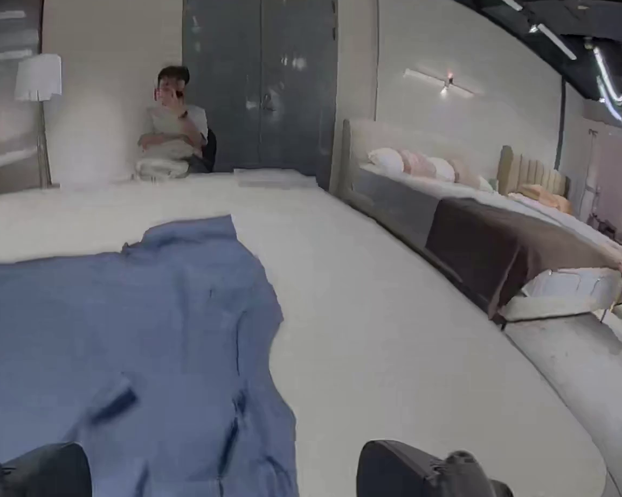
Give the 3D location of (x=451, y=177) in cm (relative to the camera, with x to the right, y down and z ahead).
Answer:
(138.7, -71.9, 283.5)

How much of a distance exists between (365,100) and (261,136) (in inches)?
45.16

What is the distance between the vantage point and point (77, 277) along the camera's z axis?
355 millimetres

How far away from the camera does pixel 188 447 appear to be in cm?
16.9

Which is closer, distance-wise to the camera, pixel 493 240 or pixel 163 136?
pixel 493 240

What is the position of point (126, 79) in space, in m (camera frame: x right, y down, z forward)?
(-1.502, -1.614, 2.174)

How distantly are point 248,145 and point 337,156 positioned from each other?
89.5cm

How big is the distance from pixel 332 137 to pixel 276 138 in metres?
0.57

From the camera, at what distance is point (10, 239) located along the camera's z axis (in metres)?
0.47

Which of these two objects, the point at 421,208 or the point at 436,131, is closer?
the point at 421,208

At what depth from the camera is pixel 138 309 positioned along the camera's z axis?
31.2 centimetres

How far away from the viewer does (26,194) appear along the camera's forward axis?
967mm

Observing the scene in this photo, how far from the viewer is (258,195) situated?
0.95 metres

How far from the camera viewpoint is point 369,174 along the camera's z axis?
105.23 inches

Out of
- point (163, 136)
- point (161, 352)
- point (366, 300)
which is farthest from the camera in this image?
point (163, 136)

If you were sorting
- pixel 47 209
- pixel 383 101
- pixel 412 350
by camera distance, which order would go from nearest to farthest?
pixel 412 350
pixel 47 209
pixel 383 101

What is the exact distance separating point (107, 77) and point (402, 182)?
2.62 metres

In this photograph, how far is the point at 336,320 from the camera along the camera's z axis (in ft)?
1.20

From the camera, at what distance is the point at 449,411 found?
10.05 inches

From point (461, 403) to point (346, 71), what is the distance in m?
3.20

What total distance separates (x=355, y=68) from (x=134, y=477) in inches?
133.83

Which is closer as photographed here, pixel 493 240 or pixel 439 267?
pixel 493 240

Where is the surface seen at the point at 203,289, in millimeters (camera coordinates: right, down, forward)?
(-139, 52, 377)
